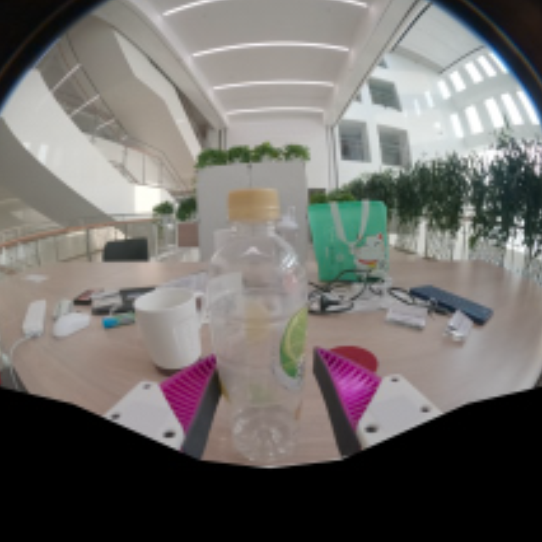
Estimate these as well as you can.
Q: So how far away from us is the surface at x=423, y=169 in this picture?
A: 2.33 m or so.
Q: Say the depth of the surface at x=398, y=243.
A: It's 3.49 m away.
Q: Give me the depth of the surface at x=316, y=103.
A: That's 5.92 m.
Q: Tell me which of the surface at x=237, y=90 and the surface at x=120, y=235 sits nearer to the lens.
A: Should be the surface at x=120, y=235.
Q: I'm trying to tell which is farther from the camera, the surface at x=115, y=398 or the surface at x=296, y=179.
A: The farther one is the surface at x=296, y=179.
